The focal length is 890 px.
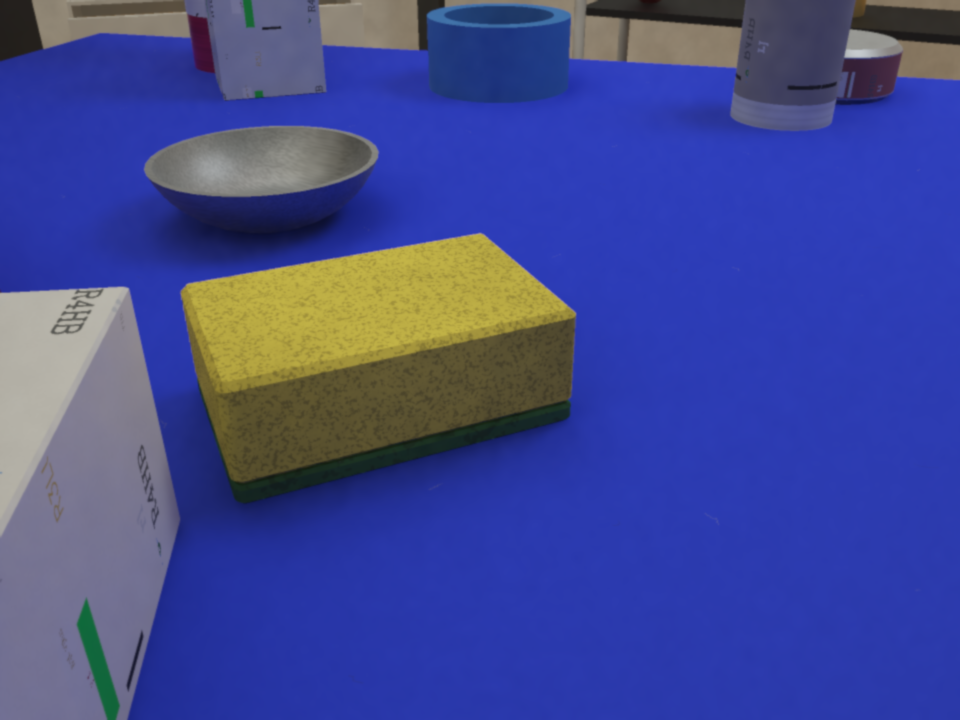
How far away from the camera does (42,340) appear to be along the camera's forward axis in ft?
0.575

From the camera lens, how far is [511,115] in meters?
0.571

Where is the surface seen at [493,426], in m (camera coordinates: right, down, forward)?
(0.004, 0.019, 0.259)

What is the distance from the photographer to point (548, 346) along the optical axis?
253 mm

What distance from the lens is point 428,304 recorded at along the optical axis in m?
0.256

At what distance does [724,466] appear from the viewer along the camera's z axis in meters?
0.251

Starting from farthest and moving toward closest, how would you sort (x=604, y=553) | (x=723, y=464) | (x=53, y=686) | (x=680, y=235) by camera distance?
(x=680, y=235) > (x=723, y=464) > (x=604, y=553) > (x=53, y=686)

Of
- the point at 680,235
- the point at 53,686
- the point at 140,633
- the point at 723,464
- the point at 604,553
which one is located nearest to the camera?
the point at 53,686

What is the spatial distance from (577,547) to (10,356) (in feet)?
0.438

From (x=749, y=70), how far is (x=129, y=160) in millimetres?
364

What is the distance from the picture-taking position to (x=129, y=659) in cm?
18.2

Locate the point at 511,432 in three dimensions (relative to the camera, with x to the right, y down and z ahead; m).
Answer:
(0.009, 0.021, 0.263)

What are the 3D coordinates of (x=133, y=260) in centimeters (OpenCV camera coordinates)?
(-14.6, -4.2, 37.5)

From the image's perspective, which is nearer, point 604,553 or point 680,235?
point 604,553

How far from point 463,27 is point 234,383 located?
425 millimetres

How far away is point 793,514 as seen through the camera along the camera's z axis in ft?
0.763

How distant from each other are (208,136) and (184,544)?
0.271 meters

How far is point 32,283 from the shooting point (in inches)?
14.02

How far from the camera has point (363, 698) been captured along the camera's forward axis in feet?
0.601

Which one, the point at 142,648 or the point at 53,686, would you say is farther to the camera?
the point at 142,648

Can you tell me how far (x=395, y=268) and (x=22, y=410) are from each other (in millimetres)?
139

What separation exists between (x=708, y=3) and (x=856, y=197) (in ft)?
3.556

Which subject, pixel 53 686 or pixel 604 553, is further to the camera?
pixel 604 553
